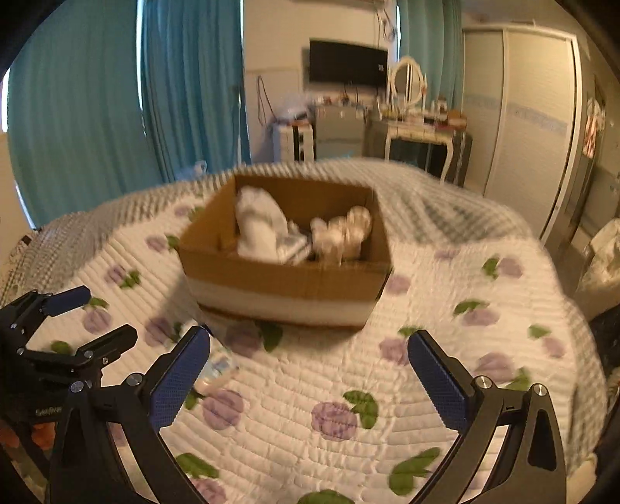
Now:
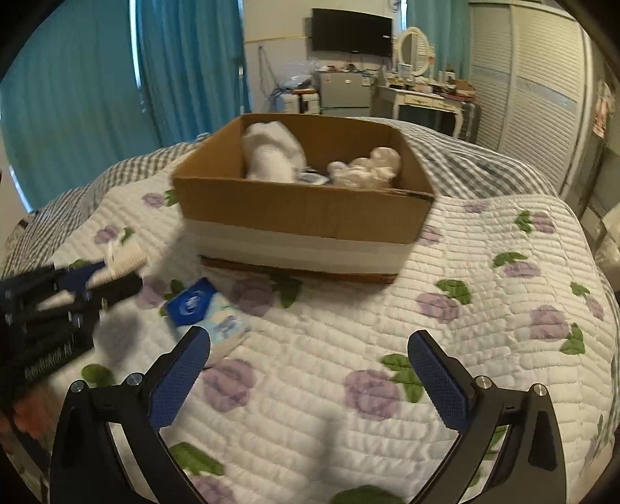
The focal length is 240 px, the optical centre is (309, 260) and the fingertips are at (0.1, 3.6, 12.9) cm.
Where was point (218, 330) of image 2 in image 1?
[214, 368]
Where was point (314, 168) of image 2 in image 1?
[298, 225]
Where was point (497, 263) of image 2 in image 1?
[458, 311]
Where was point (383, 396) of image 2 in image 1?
[343, 422]
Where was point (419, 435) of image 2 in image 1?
[370, 454]
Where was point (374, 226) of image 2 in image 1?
[341, 292]
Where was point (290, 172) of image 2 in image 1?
[274, 241]
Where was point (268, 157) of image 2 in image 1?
[255, 228]
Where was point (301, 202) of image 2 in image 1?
[280, 275]
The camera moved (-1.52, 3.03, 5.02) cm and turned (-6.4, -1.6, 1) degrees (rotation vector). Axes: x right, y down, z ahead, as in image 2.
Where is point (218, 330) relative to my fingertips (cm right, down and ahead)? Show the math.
Same point in image 1: (214, 368)
Lens distortion: too large to triangulate
Estimated depth: about 17.4 cm
Right of the camera: about -7.2 cm
Down from the camera: about 5.5 cm
From the fingertips = (right, down, depth) - fingertips = (-7.2, 5.5, 17.4) - (0.1, 3.6, 12.9) = (-7.3, 1.9, 4.5) cm
If I closed now, would that point be between the fingertips? no
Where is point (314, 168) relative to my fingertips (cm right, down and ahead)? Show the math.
Same point in image 1: (298, 225)
Lens distortion: too large to triangulate
Estimated depth: about 33.3 cm
Right of the camera: about 0.7 cm
Down from the camera: about -13.5 cm
From the fingertips = (right, down, depth) - fingertips = (0.7, -13.5, 33.3) - (0.1, 3.6, 12.9) = (0.6, -17.1, 20.4) cm
If I closed now, would that point be between the fingertips? no
